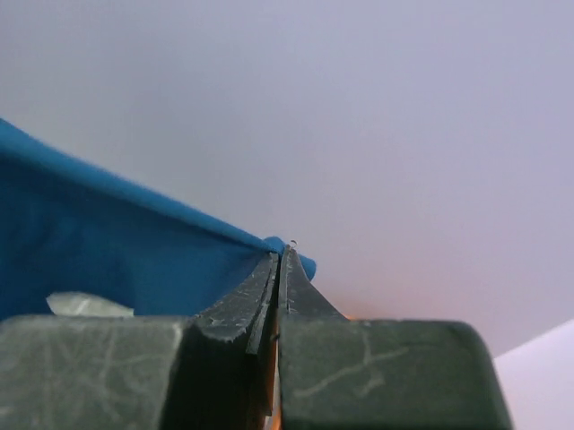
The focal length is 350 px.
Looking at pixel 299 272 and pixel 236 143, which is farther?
pixel 236 143

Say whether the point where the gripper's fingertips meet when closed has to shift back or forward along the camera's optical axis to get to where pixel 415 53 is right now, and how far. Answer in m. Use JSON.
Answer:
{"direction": "forward", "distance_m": 0.229}

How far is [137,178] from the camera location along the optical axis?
67.0 cm

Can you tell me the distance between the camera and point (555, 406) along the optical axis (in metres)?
0.46

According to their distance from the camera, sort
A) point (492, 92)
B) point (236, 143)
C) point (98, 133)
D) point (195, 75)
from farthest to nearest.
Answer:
1. point (98, 133)
2. point (236, 143)
3. point (195, 75)
4. point (492, 92)

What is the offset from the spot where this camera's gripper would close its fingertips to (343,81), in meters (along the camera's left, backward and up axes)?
(-0.064, -0.275, 0.178)

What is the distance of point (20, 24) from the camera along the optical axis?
556 millimetres

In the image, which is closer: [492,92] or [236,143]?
[492,92]

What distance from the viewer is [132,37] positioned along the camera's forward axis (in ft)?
1.62

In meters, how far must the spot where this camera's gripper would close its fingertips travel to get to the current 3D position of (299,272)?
0.04

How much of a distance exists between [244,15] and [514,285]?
0.52m

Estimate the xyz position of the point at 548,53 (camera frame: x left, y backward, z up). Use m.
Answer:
(-0.246, -0.337, 0.155)

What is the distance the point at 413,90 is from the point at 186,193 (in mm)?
423

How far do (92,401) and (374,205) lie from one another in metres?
0.50

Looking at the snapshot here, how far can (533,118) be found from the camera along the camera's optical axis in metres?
0.37

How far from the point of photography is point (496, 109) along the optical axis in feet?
1.25

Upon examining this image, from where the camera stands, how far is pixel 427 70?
0.38 m

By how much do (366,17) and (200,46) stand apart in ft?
0.73

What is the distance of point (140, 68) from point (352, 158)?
0.34 metres

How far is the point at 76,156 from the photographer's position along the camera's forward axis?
699 mm

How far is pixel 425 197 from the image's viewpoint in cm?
47.5

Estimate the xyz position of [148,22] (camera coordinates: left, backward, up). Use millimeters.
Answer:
(197, -473, 258)

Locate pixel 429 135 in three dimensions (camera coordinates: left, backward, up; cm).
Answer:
(-16.3, -42.5, 9.4)

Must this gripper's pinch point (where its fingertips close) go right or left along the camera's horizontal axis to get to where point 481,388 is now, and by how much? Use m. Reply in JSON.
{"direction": "right", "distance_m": 0.021}

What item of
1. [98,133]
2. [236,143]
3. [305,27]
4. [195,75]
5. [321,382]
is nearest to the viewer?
[321,382]

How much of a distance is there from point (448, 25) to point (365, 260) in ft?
1.16
